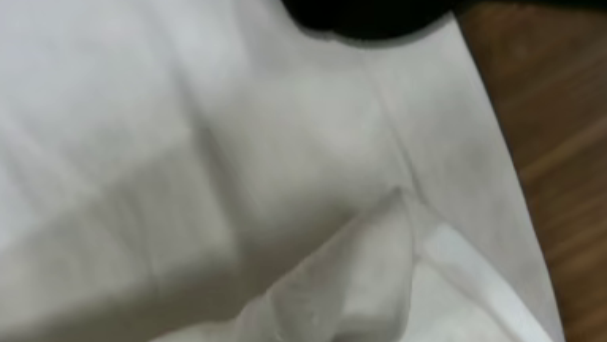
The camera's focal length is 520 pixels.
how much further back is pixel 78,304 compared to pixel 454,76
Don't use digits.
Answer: Four centimetres
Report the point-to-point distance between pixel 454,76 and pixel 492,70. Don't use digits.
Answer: One centimetre
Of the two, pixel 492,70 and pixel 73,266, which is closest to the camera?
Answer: Pixel 492,70
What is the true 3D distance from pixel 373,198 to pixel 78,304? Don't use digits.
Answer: Eleven centimetres
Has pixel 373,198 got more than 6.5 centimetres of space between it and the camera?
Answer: Yes
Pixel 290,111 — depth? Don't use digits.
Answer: Fourteen centimetres
